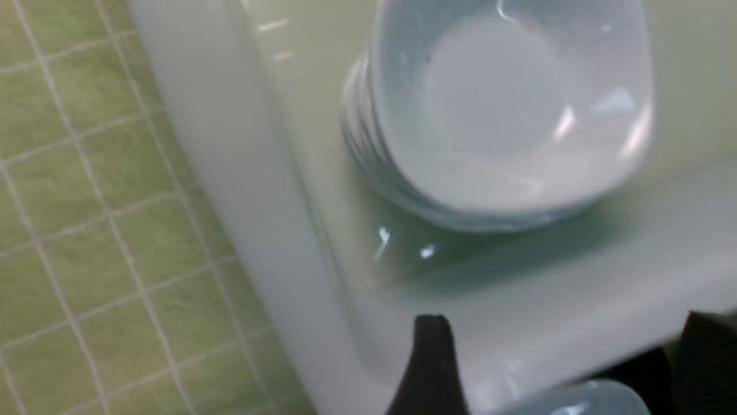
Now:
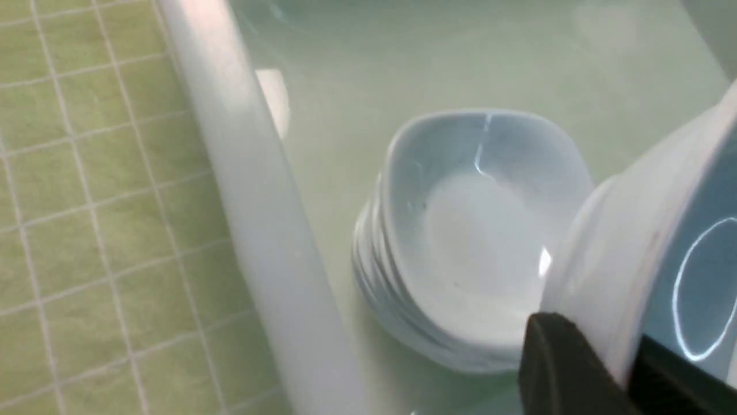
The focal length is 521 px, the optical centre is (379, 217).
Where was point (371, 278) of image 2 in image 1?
[357, 140]
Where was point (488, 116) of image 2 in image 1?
out of view
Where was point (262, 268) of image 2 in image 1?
[200, 139]
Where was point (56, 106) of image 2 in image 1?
out of view
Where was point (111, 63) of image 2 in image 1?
out of view
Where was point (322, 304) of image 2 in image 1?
[274, 182]
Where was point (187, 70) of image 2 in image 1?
out of view
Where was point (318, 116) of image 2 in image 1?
out of view
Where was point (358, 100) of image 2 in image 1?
out of view
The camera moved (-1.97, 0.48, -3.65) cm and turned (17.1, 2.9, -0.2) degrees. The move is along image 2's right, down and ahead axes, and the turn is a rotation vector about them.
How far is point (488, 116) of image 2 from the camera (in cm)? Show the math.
Same point in image 1: out of view, so can't triangulate
Depth by eye ≈ 28.6 cm
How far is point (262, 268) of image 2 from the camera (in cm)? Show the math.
Same point in image 1: (200, 139)
Lens distortion: small
Without the rotation = (200, 139) rotated by (-17.1, -2.9, 0.2) degrees = (170, 295)
Disparity in x = 170 - 262 = -92 px
Pixels from centre = 170 - 379 = -209 px
Depth = (focal length · move right - pixels from centre · move ahead) / disparity = (521 · (-1.97) - (-209) · (-3.65)) / (-92) = (-1026.37 - 762.85) / (-92) = -1789.22 / (-92) = 19.4 cm
